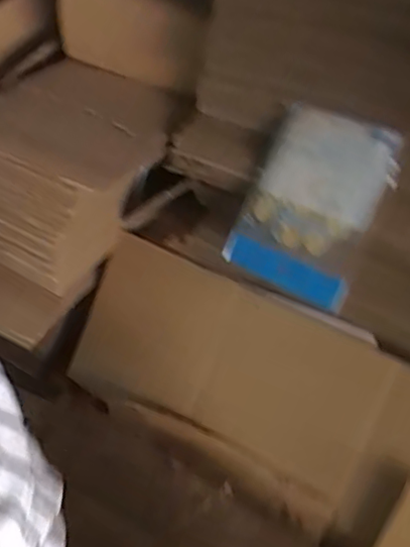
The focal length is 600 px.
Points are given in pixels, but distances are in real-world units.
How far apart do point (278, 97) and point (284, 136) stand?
0.038 meters

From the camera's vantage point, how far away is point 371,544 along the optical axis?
0.538 meters

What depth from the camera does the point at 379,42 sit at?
0.527 m

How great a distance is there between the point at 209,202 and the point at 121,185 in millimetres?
103

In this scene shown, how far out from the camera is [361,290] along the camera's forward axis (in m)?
0.626

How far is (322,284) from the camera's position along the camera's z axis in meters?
0.575

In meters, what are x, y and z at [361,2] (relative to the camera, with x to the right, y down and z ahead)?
(0.131, -0.225, 0.515)

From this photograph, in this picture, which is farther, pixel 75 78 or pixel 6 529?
pixel 75 78

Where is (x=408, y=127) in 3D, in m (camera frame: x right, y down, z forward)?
(0.181, -0.128, 0.537)

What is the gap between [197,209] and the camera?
0.795m

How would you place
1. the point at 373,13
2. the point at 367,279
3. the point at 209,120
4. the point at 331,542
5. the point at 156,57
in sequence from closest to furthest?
the point at 373,13, the point at 331,542, the point at 367,279, the point at 209,120, the point at 156,57

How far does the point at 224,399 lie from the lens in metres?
0.805

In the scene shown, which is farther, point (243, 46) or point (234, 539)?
point (243, 46)

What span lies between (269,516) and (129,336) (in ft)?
1.123

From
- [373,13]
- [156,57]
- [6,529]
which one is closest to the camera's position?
[6,529]

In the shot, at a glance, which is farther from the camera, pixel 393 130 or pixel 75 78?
pixel 75 78

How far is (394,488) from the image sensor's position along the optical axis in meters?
0.536

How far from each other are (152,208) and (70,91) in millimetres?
221

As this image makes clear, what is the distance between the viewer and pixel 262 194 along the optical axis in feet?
2.005

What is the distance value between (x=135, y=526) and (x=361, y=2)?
52.0 cm

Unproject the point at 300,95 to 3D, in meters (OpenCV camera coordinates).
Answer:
(0.094, -0.172, 0.594)

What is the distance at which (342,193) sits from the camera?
0.580m

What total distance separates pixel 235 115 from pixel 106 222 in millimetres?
201
